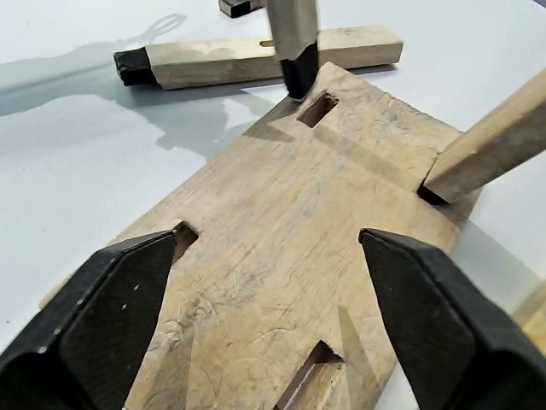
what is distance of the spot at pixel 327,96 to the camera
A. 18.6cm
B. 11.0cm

A

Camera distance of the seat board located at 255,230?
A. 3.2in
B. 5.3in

B

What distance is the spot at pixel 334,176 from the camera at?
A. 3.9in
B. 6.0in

B

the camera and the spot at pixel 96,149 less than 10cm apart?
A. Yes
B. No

B

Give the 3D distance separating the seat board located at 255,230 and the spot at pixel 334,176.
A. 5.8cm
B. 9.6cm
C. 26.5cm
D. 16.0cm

A

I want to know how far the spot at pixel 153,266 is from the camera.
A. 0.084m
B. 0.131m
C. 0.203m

A

